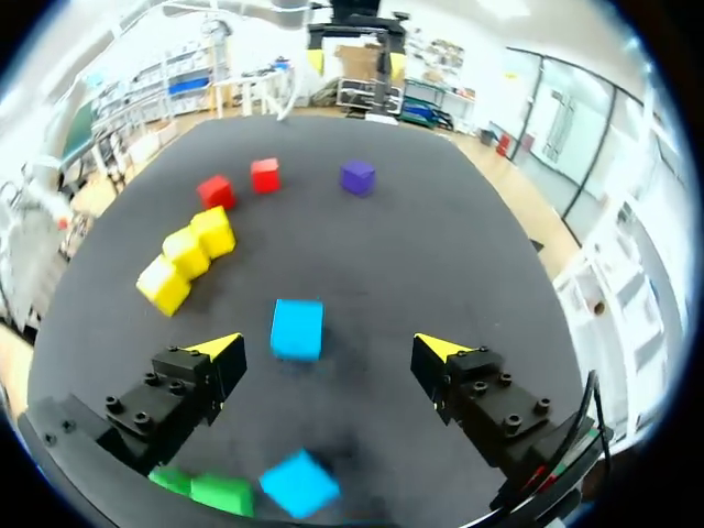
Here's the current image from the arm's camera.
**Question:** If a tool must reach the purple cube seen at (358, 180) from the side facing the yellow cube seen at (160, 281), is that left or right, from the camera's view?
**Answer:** left

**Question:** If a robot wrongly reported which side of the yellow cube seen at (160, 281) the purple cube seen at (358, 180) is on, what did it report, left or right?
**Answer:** left

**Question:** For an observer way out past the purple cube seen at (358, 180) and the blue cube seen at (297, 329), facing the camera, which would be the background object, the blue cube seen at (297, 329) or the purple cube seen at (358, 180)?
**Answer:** the blue cube

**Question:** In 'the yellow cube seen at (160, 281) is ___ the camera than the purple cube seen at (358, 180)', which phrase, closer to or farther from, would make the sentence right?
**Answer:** closer to

